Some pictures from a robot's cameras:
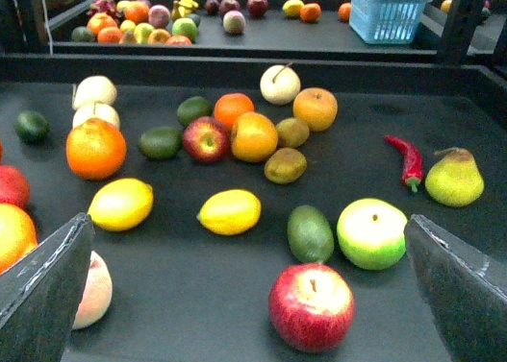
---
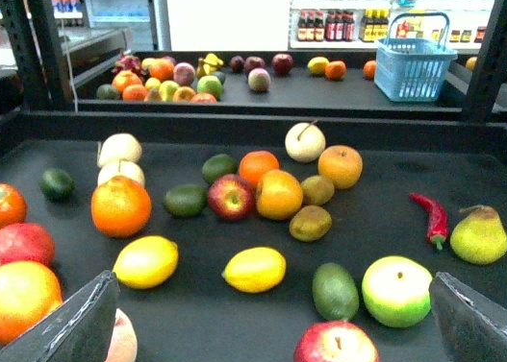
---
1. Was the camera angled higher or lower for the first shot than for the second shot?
lower
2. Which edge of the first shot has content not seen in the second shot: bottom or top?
bottom
